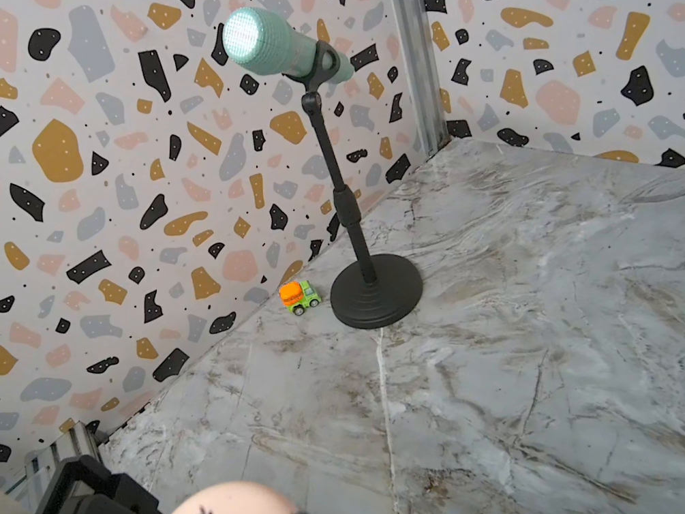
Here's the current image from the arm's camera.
closest to cam between the surface at (425, 152) and the surface at (174, 67)?

the surface at (174, 67)

The surface at (618, 266) — depth in millimetres?

about 537 mm

I'd like the distance from the camera to the surface at (180, 125). (Unit: millimetres)

about 581 mm

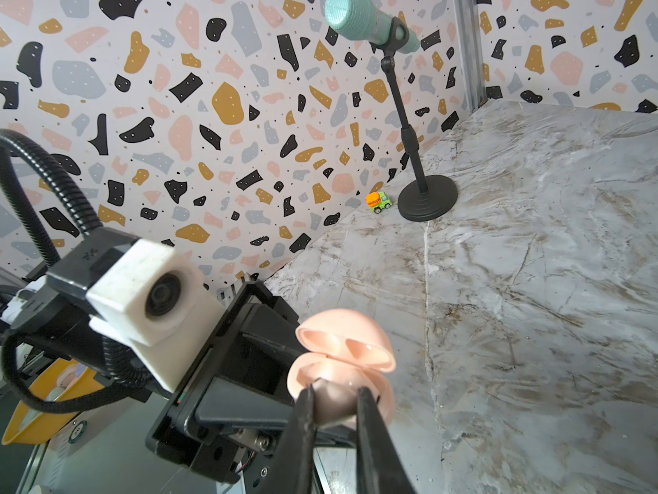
closest to cam between the surface at (549, 121) and the surface at (602, 171)?

the surface at (602, 171)

The surface at (136, 24) — depth in millimetres?

about 435 mm

I'd like the distance from the camera to the surface at (378, 277). (Unit: millimetres)

about 485 mm

